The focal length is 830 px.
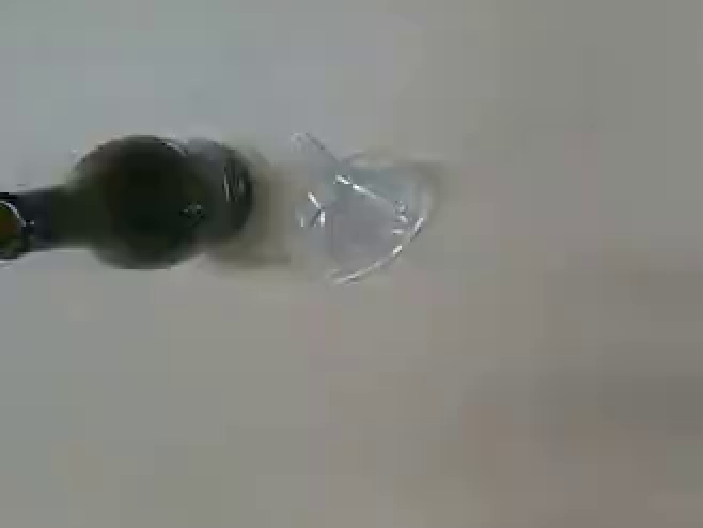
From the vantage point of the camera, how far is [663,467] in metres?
0.653

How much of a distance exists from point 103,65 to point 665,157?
1.434ft

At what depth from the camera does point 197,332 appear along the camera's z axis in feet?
2.251

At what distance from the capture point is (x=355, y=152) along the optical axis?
0.655 metres

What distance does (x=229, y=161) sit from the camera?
63.1 cm

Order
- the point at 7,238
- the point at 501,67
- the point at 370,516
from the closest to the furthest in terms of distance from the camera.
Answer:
1. the point at 7,238
2. the point at 501,67
3. the point at 370,516

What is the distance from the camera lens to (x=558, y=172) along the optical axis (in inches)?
25.08

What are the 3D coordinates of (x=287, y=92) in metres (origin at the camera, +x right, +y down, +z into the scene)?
(-0.047, -0.130, 0.656)

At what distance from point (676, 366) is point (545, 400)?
0.360 feet

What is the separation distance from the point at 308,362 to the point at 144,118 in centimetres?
22.7

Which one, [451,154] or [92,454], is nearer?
[451,154]

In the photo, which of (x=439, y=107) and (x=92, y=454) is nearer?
(x=439, y=107)

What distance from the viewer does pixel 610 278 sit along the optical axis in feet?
2.104

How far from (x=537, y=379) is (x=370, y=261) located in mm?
164

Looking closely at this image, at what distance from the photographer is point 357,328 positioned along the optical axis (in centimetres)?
67.0

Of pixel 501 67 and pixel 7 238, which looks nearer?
pixel 7 238

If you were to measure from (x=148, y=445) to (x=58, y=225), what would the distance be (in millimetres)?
320

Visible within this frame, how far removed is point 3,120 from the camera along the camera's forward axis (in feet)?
2.246

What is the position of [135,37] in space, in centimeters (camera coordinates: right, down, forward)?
(-16.0, -17.0, 66.5)

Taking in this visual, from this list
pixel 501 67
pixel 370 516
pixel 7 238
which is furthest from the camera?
pixel 370 516

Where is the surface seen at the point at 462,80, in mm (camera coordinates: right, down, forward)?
(86, -140, 638)

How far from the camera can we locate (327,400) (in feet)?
2.231

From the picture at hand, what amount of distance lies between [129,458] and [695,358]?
47.2 centimetres
